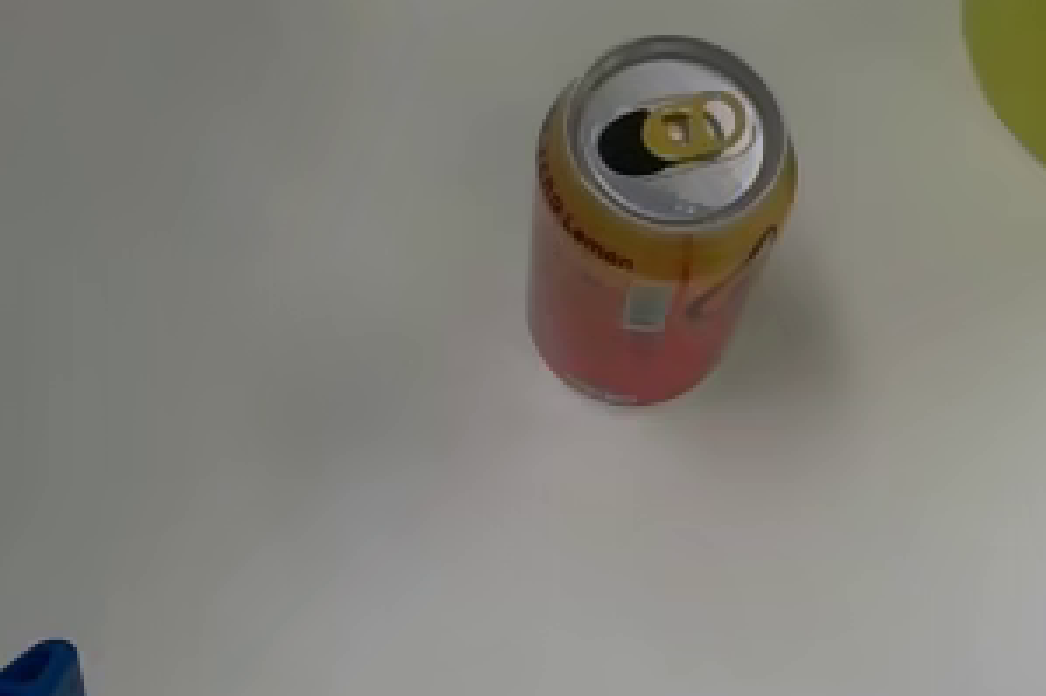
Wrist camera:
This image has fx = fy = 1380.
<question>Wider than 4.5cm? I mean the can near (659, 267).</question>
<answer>Yes</answer>
